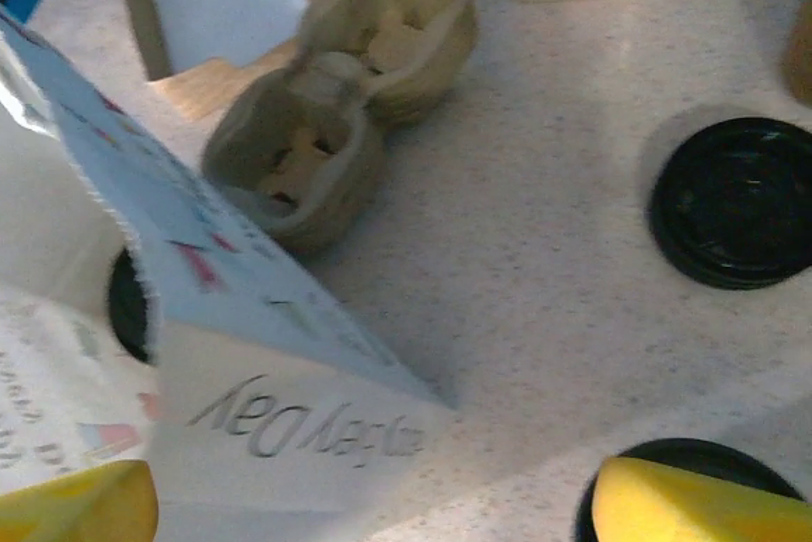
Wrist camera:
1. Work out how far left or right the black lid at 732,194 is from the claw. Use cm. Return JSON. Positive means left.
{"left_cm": -20.1}
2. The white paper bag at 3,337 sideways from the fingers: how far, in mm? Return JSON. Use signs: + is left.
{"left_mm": 180}
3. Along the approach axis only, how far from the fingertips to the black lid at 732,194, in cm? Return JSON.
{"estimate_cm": 22.4}
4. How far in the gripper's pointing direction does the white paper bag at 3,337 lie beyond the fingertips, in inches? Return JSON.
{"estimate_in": 6.2}
